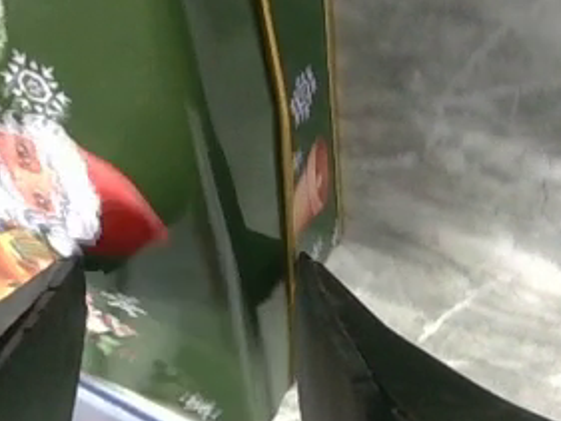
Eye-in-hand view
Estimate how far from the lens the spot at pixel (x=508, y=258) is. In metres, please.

approx. 0.187 metres

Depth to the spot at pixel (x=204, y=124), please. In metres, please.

approx. 0.106 metres

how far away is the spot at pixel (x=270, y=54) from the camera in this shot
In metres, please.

approx. 0.114 metres

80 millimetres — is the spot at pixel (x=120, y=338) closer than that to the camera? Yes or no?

no

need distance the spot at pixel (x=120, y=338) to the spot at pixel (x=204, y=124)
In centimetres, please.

approx. 7.4 centimetres

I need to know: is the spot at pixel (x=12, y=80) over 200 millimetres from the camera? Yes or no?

no

